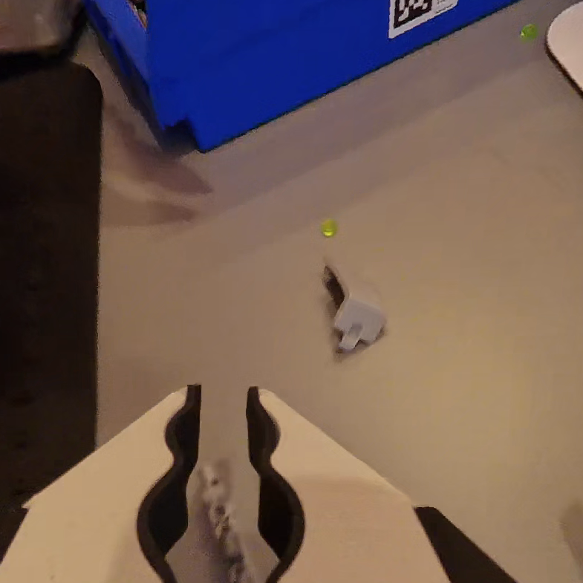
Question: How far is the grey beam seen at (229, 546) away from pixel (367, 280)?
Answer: 14.2 centimetres

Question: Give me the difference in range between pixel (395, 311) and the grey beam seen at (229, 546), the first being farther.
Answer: 7.0 centimetres

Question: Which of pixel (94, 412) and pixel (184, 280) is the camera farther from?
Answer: Pixel (184, 280)

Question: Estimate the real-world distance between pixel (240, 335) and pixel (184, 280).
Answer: 4.7 centimetres

